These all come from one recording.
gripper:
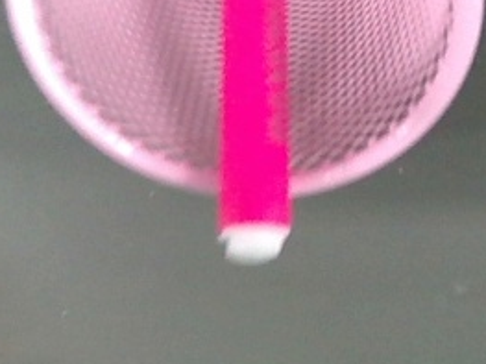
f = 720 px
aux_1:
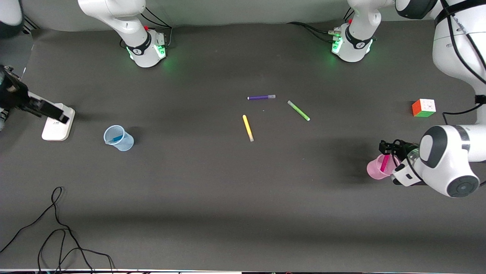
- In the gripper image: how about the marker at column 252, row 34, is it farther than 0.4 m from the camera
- no
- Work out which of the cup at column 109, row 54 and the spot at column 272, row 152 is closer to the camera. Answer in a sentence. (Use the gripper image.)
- The spot at column 272, row 152 is nearer the lens.
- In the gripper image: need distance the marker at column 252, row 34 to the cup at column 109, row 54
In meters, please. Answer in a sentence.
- My estimate is 0.037 m.
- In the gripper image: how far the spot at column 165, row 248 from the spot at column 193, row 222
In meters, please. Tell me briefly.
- About 0.023 m, straight-line.
